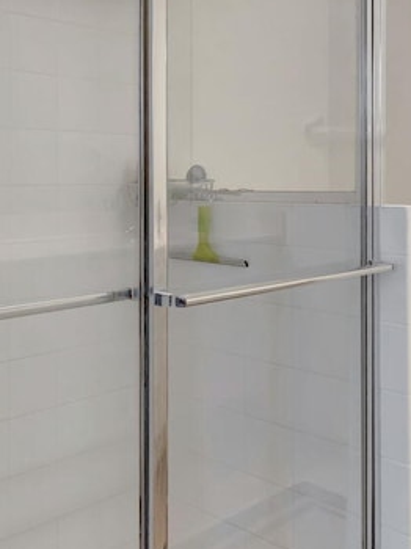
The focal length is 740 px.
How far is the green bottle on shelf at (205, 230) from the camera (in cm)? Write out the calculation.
Edges: (205, 204), (205, 263)
True size ≈ 10.3 cm
Size in the image = 263 - 204 = 59 px
Depth = focal length × true size / size in the image = 740 × 10.3 / 59 = 129.2 cm
